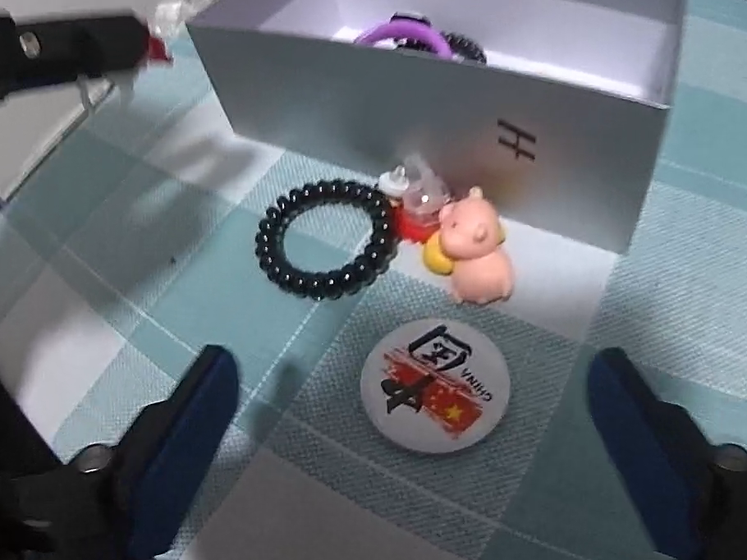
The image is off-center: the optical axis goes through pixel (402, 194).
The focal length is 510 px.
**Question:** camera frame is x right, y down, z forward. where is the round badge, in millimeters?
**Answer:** (5, 48, 135)

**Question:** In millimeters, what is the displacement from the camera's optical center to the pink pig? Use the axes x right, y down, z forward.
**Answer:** (16, 6, 149)

